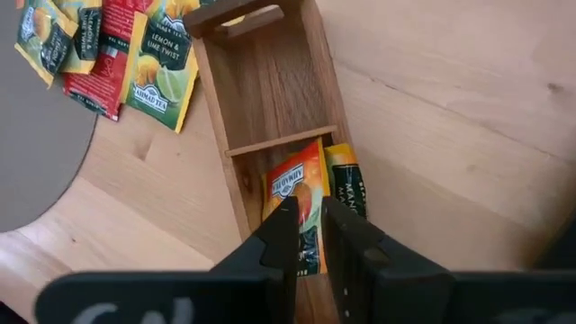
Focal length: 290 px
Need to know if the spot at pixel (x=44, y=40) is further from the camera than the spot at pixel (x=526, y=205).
Yes
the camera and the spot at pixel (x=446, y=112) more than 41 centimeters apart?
No
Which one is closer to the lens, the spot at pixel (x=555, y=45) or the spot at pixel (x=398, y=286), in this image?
spot at pixel (x=398, y=286)
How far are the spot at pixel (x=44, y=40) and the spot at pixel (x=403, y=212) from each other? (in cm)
33.5
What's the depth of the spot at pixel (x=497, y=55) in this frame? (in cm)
18.4
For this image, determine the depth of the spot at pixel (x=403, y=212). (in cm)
20.8
